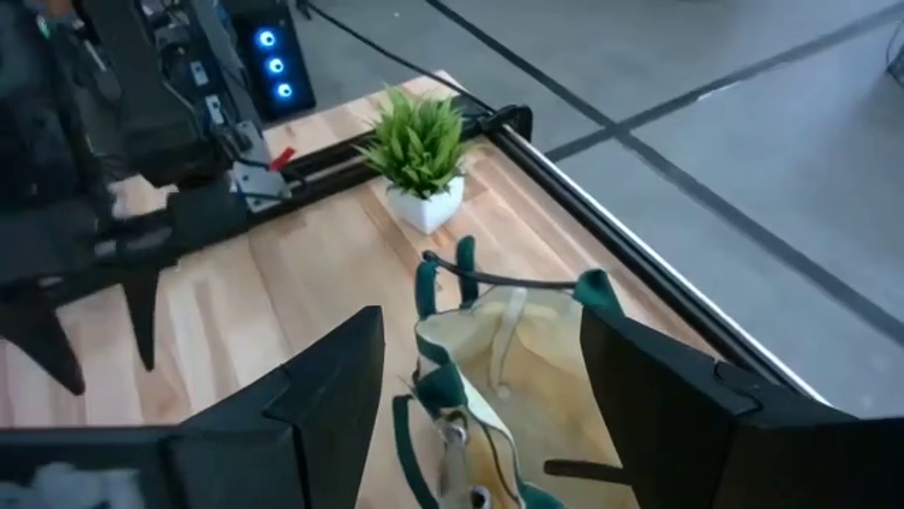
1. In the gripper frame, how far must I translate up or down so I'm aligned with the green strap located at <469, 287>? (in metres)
0.08 metres down.
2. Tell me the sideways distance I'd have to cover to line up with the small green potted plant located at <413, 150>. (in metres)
0.05 metres left.
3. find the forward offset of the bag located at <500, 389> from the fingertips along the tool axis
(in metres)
0.24 metres.
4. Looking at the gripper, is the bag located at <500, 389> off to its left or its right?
Right.
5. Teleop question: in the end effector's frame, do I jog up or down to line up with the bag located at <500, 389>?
Down.
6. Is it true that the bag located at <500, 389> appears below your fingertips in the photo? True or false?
True.
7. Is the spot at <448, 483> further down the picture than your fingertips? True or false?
True.
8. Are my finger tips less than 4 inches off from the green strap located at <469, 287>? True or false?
False.
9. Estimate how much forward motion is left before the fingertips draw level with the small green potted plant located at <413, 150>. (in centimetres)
36 centimetres.
